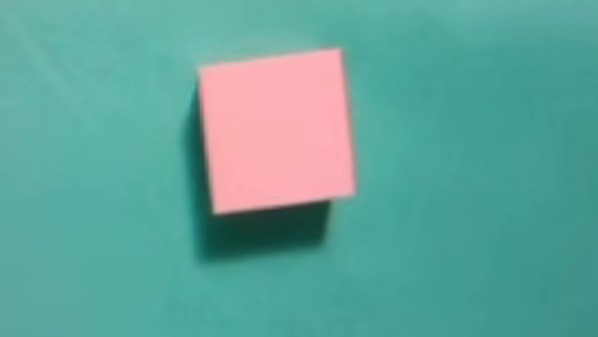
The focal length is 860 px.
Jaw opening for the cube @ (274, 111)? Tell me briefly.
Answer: Approximately 29 millimeters.
